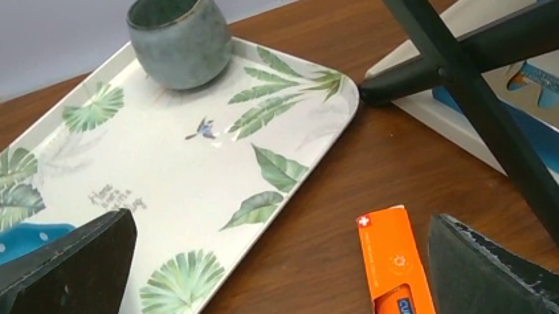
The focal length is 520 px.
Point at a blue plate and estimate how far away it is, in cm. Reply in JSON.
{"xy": [15, 243], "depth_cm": 43.4}
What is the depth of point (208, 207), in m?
0.44
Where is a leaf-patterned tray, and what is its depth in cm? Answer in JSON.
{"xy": [207, 163], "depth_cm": 46.8}
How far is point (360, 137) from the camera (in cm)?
45.7
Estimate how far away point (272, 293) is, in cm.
38.0
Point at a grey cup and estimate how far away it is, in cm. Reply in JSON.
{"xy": [180, 32], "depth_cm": 47.5}
